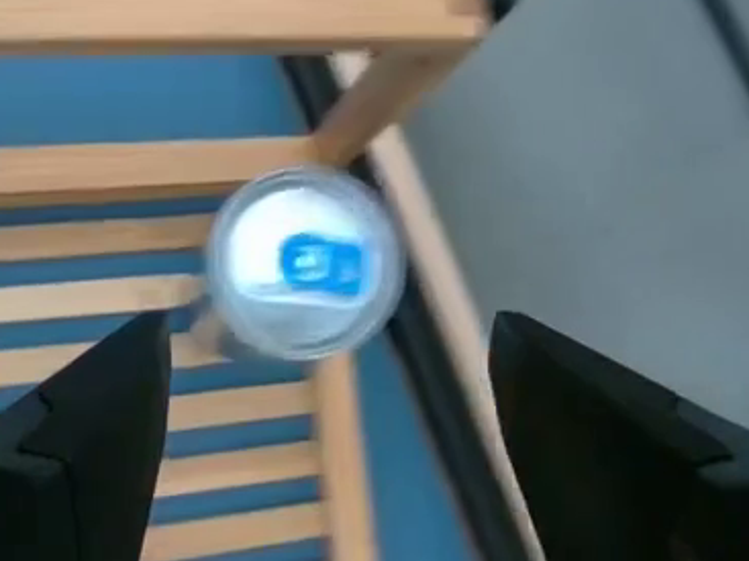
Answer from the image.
Which way, and how far, should the hand shift sideways to be centered on the canned beverage? Report lengths in mm. Answer: 4 mm left
Along the approach direction, how far is the canned beverage past the fingertips? Report lengths in mm. Answer: 60 mm
